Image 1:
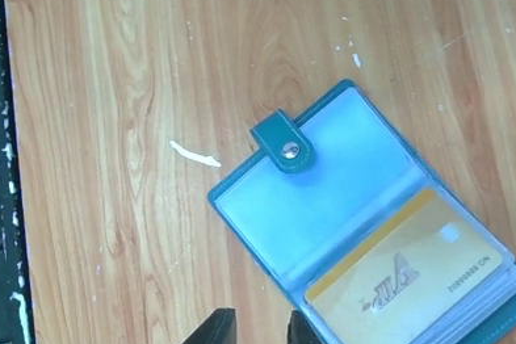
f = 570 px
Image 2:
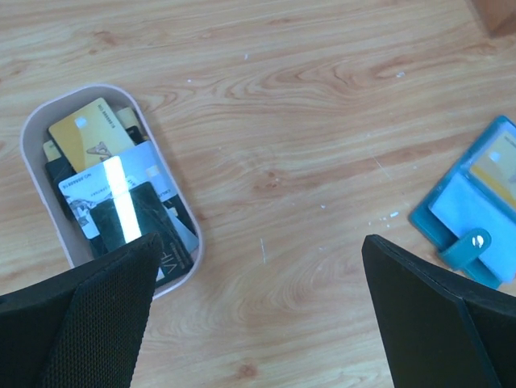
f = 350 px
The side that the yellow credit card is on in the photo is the left.
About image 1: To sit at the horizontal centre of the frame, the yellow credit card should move left.
